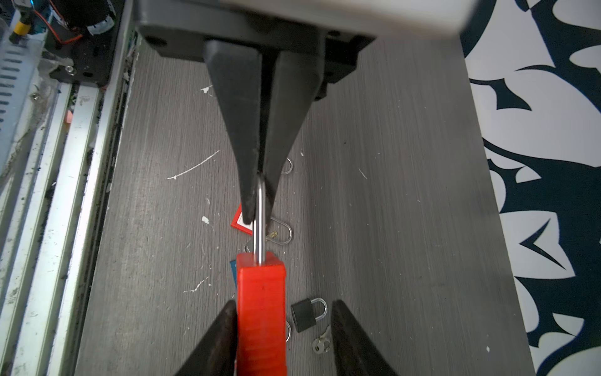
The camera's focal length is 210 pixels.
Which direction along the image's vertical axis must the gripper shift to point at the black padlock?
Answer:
Down
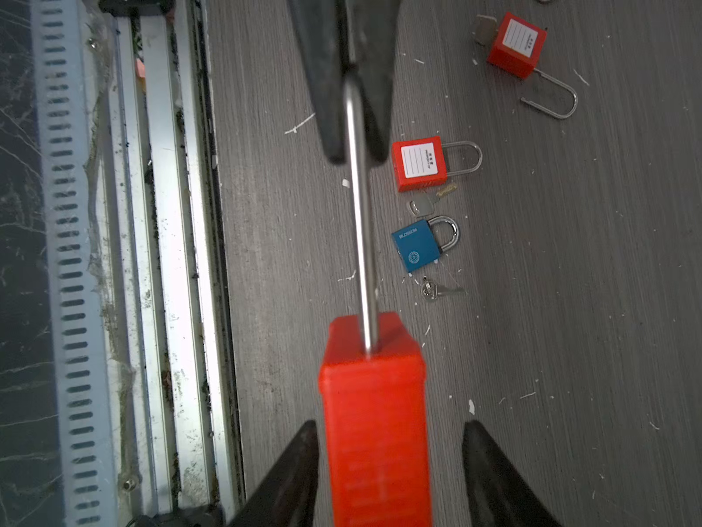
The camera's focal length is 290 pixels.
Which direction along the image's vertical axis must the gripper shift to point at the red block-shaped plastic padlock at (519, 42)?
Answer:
Up
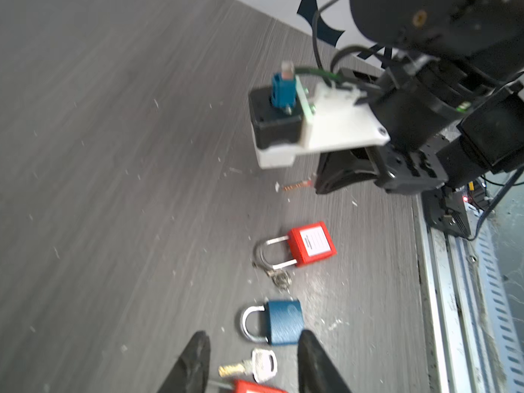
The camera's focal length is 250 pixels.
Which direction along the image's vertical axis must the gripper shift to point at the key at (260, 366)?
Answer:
Down
